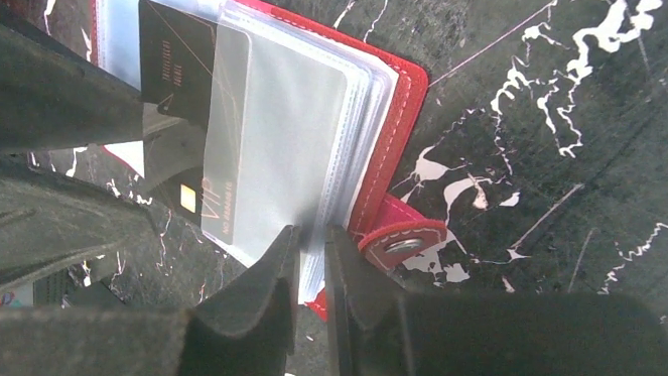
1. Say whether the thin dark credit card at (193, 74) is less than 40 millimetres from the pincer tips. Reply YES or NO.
NO
